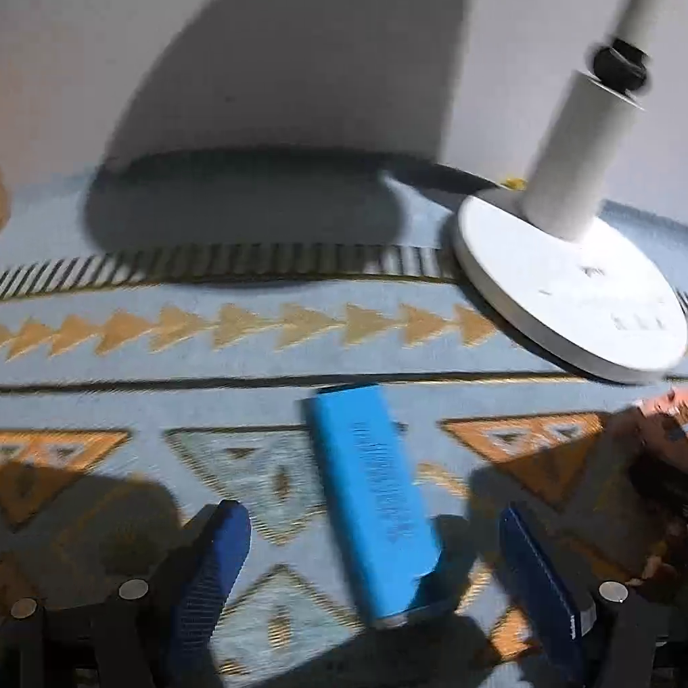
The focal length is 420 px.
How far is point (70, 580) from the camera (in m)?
0.097
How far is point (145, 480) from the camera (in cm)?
12.2
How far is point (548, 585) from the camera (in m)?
0.077
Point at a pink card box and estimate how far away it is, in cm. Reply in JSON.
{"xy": [674, 429], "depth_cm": 14.4}
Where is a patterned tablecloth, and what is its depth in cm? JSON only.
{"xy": [255, 331], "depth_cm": 16.4}
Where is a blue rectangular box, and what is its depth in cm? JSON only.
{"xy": [373, 507], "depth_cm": 11.9}
